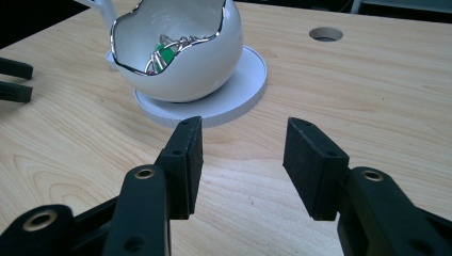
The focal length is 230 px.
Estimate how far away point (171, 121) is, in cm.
24.6
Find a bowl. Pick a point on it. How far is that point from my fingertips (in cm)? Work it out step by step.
Where the fingertips would meet: at (243, 141), depth: about 11.2 cm
Bowl: at (176, 38), depth: about 28.9 cm
Ahead = object depth - fingertip depth = 28.9 - 11.2 = 17.7 cm
Right of the fingertips: about -7.0 cm
Down from the fingertips: about -11.8 cm
Distance = sqrt(ahead^2 + right^2 + down^2) = sqrt(17.7^2 + (-7.0)^2 + (-11.8)^2) = 22.4 cm
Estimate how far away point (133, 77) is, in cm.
21.1
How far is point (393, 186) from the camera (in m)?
0.064
